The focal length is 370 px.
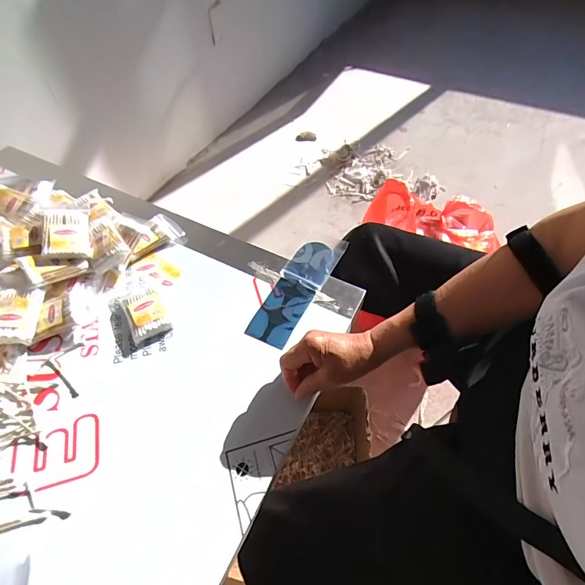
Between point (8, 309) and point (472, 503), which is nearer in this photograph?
point (472, 503)

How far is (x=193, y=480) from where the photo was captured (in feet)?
1.296

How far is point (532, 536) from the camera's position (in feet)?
0.912

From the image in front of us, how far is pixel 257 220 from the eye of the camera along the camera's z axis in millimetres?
1319

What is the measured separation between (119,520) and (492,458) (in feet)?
1.199

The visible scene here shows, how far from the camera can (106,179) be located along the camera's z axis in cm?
117.0

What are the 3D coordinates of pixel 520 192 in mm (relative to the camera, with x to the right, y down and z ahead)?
(825, -363, 1324)

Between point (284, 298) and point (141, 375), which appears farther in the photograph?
point (284, 298)

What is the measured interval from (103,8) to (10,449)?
0.877m

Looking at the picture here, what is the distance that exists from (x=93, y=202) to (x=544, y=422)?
0.646 metres

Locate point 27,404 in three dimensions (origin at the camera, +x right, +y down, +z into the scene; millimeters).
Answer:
(-317, 134, 439)

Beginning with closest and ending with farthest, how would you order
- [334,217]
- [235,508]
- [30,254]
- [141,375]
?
[235,508], [141,375], [30,254], [334,217]

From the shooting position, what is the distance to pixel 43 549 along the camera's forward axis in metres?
0.357

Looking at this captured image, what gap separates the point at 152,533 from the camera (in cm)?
36.1

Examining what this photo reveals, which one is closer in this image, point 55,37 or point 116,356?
point 116,356

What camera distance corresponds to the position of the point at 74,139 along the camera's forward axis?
1.032m

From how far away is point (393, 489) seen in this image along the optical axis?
14.82 inches

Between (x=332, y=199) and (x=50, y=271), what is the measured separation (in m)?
1.022

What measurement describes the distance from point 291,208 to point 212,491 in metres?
1.076

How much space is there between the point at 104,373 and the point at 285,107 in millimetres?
1592

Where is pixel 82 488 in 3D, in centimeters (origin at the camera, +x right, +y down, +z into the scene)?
(-22.4, 21.0, 39.1)

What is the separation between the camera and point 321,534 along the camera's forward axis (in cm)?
40.9

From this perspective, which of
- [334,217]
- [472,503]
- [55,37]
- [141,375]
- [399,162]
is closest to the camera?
[472,503]
